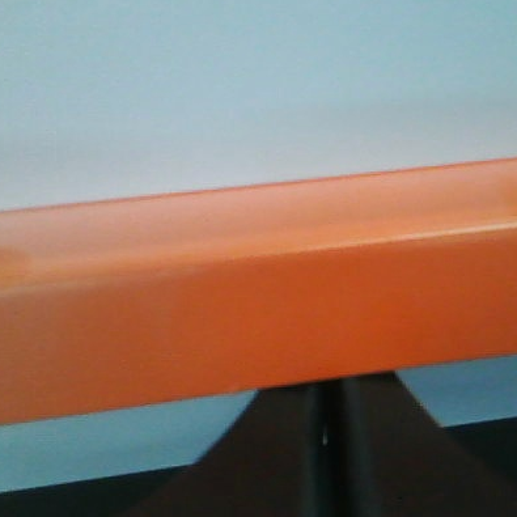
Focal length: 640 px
**Question:** Need to align with the orange bar: what's my horizontal and vertical correction?
**Answer:** 0.1 inches to the right, 1.1 inches up

